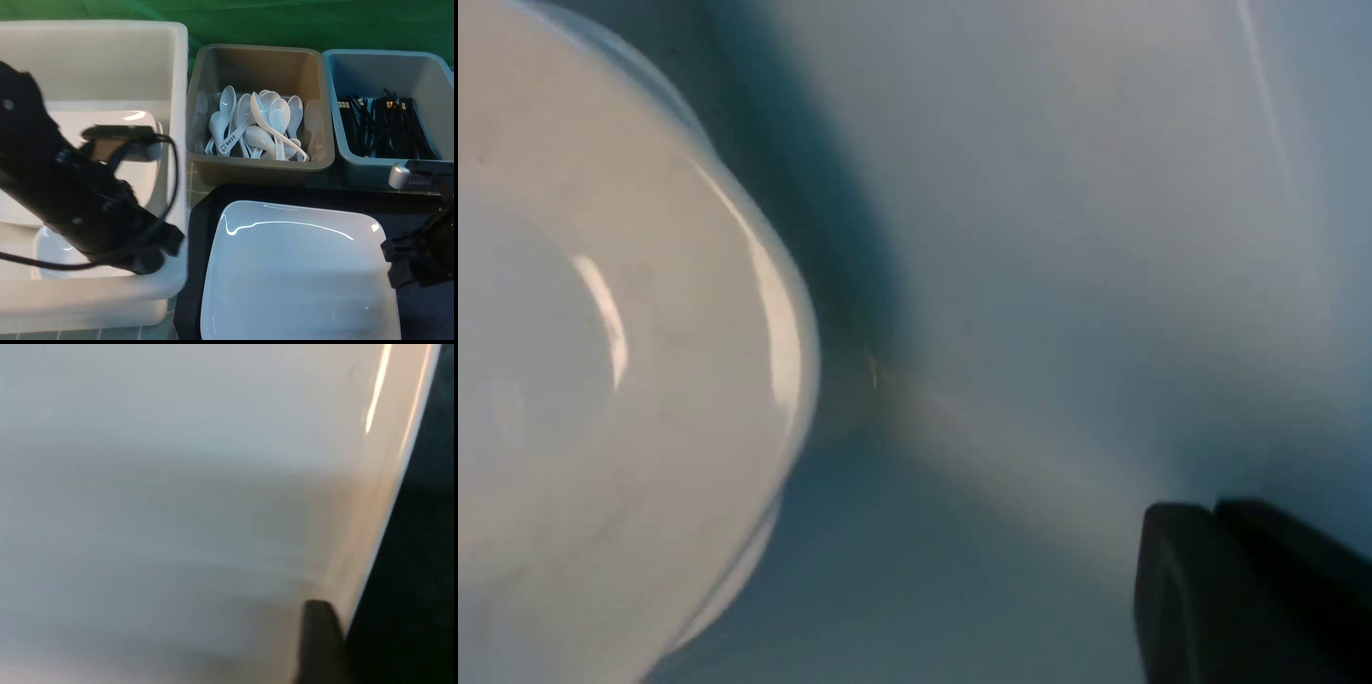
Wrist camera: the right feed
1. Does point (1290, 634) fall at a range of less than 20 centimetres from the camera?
Yes
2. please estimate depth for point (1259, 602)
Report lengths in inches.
I'd estimate 3.7 inches.
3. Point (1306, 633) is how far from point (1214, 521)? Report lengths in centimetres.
They're about 2.1 centimetres apart.
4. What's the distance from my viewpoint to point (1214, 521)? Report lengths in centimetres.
It's roughly 10.9 centimetres from the lens.
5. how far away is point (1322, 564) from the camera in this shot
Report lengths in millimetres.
That's 100 millimetres.
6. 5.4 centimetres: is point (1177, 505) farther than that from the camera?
Yes
